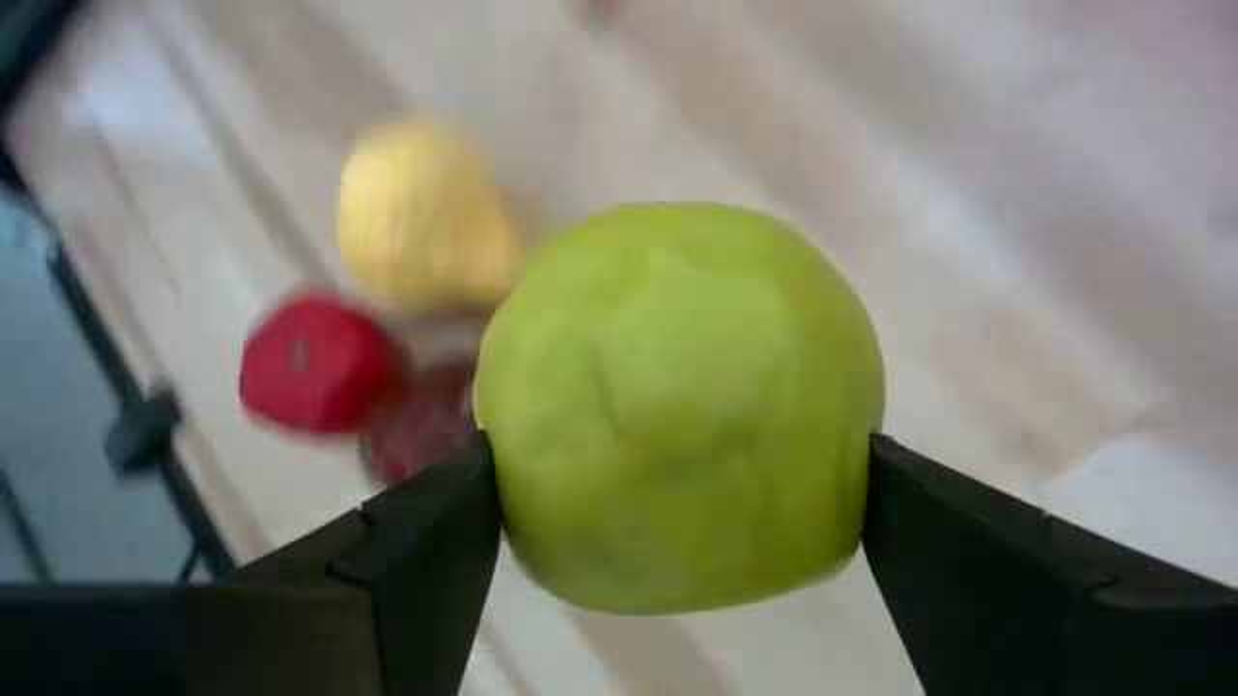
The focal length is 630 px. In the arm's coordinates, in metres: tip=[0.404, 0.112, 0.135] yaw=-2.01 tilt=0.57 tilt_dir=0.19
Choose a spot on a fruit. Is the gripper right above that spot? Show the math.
Fruit: at (681, 383)
Going straight down, the gripper lands at: (679, 456)
Gap right in the image ~ 0.008 m
Gap up in the image ~ 0.011 m
Image right, in the arm's axes = (cos(yaw), sin(yaw)) = (cos(-2.01), sin(-2.01)) = (-0.425, -0.905)
Image up, in the arm's axes = (-sin(yaw), cos(yaw)) = (0.905, -0.425)
Move = gap right * image right + gap up * image up = 0.008 * (-0.425, -0.905) + 0.011 * (0.905, -0.425) = (0.007, -0.012) m
New position = tip + move = (0.404, 0.112) + (0.007, -0.012) = (0.411, 0.100) m
Distance to move = sqrt(0.007**2 + (-0.012)**2) = 0.014 m
Lined up (within 0.02 m)? 0.014 < 0.02, so yes
